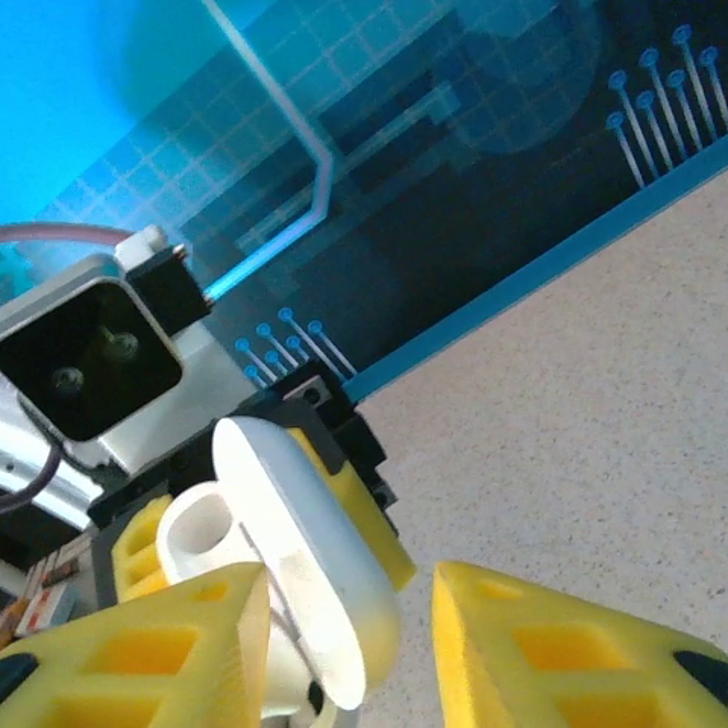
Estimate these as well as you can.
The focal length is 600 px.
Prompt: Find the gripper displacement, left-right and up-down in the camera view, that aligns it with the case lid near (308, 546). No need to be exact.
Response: Correction is 7 mm left and 3 mm up.

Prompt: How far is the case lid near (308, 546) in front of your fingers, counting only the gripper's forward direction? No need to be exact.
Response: 7 mm forward.

